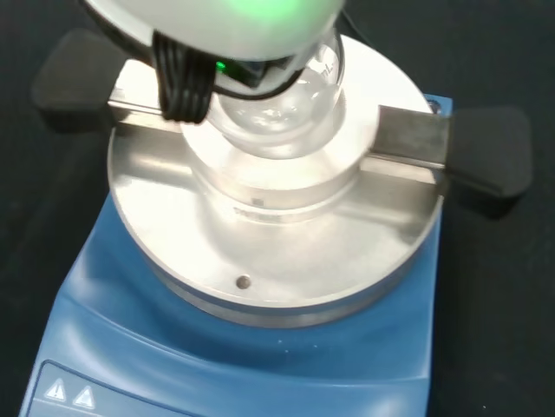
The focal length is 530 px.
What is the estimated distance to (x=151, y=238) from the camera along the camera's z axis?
209 millimetres

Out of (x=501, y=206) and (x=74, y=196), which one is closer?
(x=501, y=206)

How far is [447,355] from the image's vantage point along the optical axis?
0.28 m

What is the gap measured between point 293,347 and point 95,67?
0.14 meters

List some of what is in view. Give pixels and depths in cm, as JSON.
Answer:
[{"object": "block", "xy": [269, 234], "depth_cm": 21.3}]

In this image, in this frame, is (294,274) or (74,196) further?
(74,196)

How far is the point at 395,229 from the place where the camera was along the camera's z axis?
8.49 inches

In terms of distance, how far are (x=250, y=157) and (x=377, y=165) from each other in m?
0.06

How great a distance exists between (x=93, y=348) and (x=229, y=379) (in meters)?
0.06

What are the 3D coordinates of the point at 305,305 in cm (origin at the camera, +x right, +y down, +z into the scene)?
(1.0, 3.6, 20.1)

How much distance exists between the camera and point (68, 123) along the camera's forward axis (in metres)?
0.21

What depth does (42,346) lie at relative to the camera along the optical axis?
22.1 cm

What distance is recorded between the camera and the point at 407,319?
231 millimetres

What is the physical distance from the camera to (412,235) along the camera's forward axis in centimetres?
21.5

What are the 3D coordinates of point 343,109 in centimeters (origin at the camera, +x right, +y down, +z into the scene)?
(2.5, -3.9, 20.7)

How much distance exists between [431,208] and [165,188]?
111 mm

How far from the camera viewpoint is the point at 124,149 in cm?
22.7
